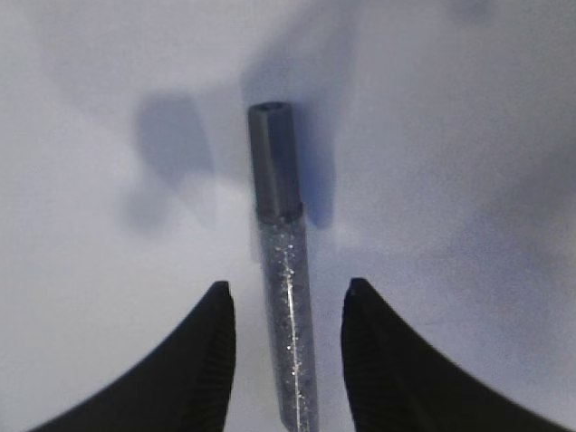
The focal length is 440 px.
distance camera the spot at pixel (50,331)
around 6.5 inches
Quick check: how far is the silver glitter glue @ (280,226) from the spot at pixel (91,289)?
around 2.9 inches
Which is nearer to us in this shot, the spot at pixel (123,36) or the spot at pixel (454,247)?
the spot at pixel (123,36)
